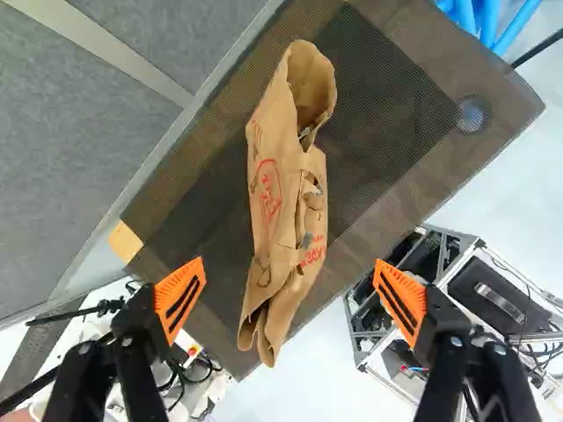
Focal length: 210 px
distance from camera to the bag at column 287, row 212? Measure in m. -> 0.264 m
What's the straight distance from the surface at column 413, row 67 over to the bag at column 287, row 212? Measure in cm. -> 52.1 cm
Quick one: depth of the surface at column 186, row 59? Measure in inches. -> 17.8 in
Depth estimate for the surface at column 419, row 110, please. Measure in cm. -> 50.6 cm
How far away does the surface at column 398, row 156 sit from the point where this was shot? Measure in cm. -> 52.4 cm
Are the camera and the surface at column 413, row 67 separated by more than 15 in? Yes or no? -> yes
